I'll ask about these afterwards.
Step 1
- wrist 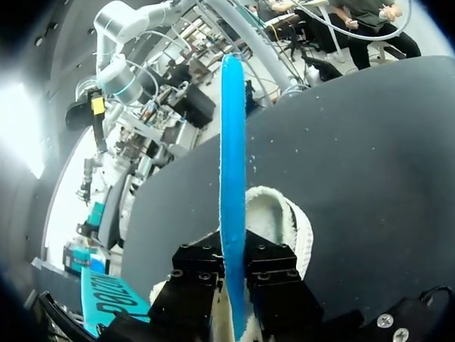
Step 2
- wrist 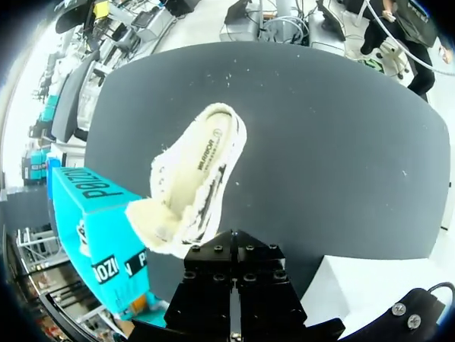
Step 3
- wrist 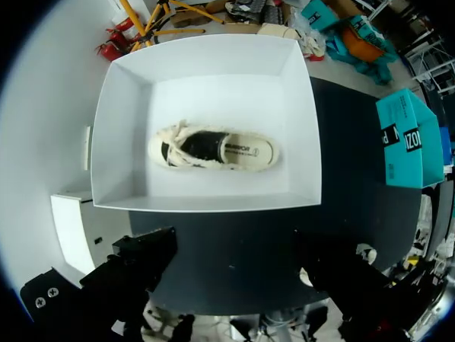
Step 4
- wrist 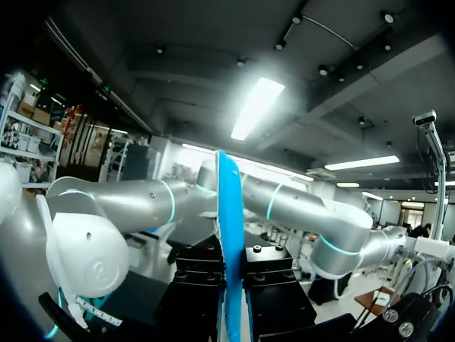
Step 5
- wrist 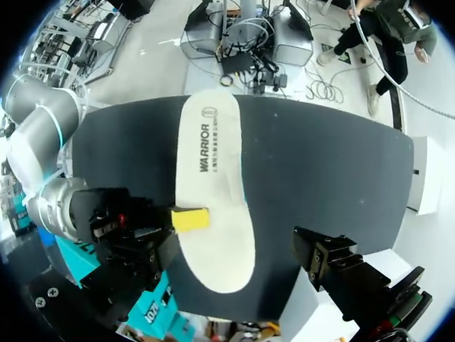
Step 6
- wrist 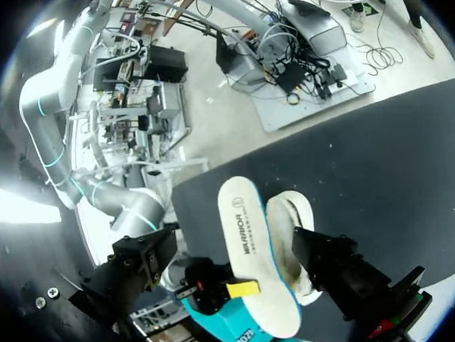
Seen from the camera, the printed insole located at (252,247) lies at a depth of 6.8 inches.
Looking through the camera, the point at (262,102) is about 40.0 inches away.
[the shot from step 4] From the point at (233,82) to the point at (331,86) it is 61.1 inches.
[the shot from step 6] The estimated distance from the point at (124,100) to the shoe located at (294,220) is 95.8 inches.
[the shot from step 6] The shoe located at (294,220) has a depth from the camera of 9.4 inches.
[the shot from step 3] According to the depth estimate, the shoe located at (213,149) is 10.8 inches from the camera.
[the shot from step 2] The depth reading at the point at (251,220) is 9.9 inches.
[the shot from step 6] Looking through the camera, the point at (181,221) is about 26.6 inches away.
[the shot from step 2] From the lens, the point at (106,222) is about 8.5 inches away.
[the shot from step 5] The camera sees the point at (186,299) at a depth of 15.2 inches.
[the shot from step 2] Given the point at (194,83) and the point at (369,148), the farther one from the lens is the point at (194,83).
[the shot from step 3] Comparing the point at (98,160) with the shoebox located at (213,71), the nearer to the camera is the point at (98,160).
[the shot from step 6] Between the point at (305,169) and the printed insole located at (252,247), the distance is 6.7 inches.
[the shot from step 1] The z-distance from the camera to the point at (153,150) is 88.0 inches.
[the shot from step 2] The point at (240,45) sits 10.2 inches from the camera.
